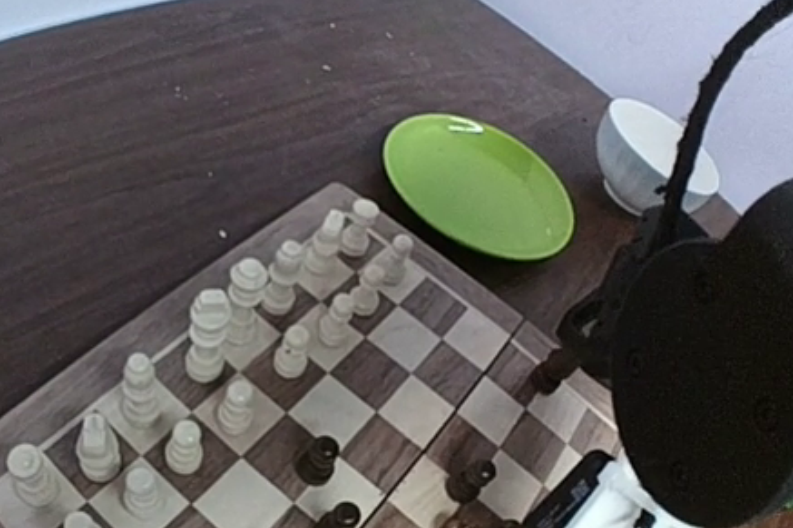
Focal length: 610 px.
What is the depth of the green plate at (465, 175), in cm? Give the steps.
Real size ≈ 15.0 cm
Edges: (391, 133), (568, 240)
Size in pixels = √((568 - 391)² + (240 - 133)²) = 207 px
Depth = focal length × real size / size in pixels = 610 × 15.0 / 207 = 44.2 cm
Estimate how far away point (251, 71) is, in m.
0.47
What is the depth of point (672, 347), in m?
0.11
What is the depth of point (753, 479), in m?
0.09
